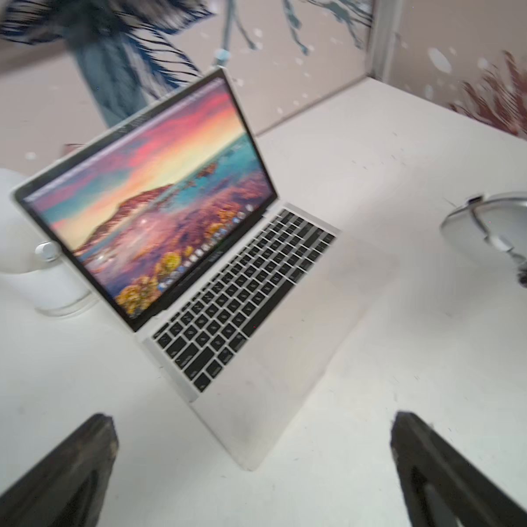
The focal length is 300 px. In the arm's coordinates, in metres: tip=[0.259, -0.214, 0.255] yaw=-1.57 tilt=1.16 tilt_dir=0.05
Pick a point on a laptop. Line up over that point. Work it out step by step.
Laptop: pixel (240, 288)
Spot straight below the gripper: (284, 487)
Offset right in the image ≈ -0.049 m
Offset up in the image ≈ 0.213 m
Image right, in the arm's axes = (cos(yaw), sin(yaw)) = (cos(-1.57), sin(-1.57)) = (0.001, -1.000)
Image up, in the arm's axes = (-sin(yaw), cos(yaw)) = (1.000, 0.001)
Move = offset right × image right + offset up × image up = -0.049 × (0.001, -1.000) + 0.213 × (1.000, 0.001) = (0.213, 0.049) m
New position = tip + move = (0.259, -0.214) + (0.213, 0.049) = (0.472, -0.165) m
Length of the move = √(0.213² + 0.049²) = 0.219 m
Lined up before moving (within 0.02 m)? 0.219 ≥ 0.02, so no
